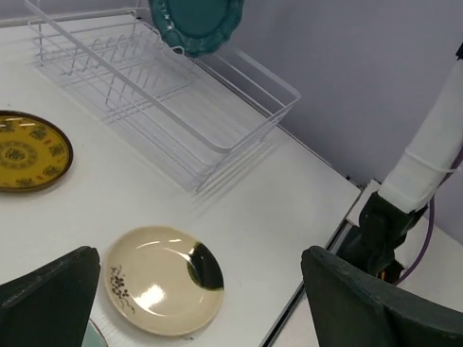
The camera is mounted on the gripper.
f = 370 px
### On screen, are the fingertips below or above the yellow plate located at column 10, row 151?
below

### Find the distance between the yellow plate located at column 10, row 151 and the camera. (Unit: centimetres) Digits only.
49.6

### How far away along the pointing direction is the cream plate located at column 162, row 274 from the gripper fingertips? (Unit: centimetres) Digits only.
15.0

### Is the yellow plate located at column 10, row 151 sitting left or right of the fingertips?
left

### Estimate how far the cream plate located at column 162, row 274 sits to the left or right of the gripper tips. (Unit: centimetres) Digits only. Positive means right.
-6.0

